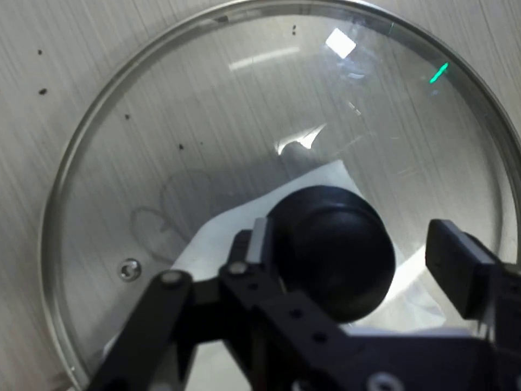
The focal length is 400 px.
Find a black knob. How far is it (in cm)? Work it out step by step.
Position in the image: (335, 250)
Edges: (304, 189), (363, 317)
Size in pixels = √((363 − 304)² + (317 − 189)²) = 141 px
Real size ≈ 5.9 cm
Depth = focal length × real size / size in pixels = 400 × 5.9 / 141 = 16.7 cm
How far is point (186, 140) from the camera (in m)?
0.209
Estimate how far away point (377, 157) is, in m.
0.221
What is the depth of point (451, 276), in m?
0.140
